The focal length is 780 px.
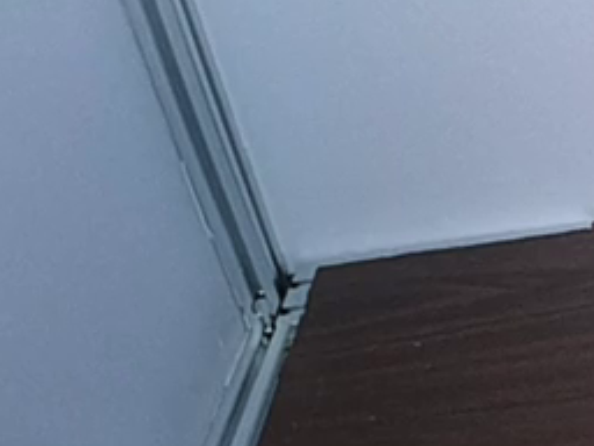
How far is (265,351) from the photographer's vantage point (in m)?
0.428

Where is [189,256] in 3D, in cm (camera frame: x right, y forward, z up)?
(-6.1, 43.8, -1.8)

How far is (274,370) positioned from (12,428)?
0.165 meters

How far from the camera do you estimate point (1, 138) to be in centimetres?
30.5

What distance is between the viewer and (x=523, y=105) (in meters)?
0.443

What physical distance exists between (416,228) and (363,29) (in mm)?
133

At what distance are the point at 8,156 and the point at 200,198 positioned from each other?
17.1 cm

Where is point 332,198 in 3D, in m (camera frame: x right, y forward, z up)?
(0.023, 0.499, 0.016)

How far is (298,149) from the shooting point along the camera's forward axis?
1.606 ft

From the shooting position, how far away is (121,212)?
381mm

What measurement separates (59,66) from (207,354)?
177 millimetres

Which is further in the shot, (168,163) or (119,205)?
(168,163)

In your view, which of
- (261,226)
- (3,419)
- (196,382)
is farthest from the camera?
(261,226)

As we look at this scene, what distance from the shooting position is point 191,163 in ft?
1.518

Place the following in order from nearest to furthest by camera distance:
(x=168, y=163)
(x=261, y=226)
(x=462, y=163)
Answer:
(x=168, y=163), (x=462, y=163), (x=261, y=226)

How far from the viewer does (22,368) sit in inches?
11.22

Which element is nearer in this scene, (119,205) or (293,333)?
(119,205)

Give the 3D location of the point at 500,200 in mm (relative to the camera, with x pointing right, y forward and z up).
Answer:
(126, 474, 15)

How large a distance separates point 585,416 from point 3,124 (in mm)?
271

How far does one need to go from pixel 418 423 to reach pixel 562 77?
223 mm

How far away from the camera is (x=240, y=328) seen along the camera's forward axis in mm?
473

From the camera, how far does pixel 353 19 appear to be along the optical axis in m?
0.444

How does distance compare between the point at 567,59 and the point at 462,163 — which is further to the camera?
the point at 462,163
